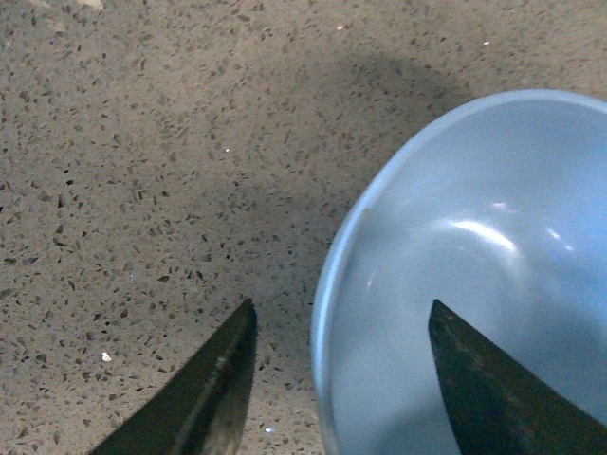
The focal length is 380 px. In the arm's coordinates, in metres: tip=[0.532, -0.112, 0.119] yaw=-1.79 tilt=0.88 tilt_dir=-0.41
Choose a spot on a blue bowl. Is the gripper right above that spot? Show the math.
Blue bowl: at (474, 275)
Spot straight below the gripper: (307, 323)
Gap right in the image ≈ 0.062 m
Gap up in the image ≈ 0.019 m
Image right, in the arm's axes = (cos(yaw), sin(yaw)) = (cos(-1.79), sin(-1.79)) = (-0.217, -0.976)
Image up, in the arm's axes = (-sin(yaw), cos(yaw)) = (0.976, -0.217)
Move = gap right · image right + gap up · image up = 0.062 · (-0.217, -0.976) + 0.019 · (0.976, -0.217) = (0.005, -0.065) m
Goal = tip + move = (0.532, -0.112) + (0.005, -0.065) = (0.537, -0.177) m
Length of the move = √(0.005² + (-0.065)²) = 0.065 m
Lined up (within 0.02 m)? 0.065 ≥ 0.02, so no
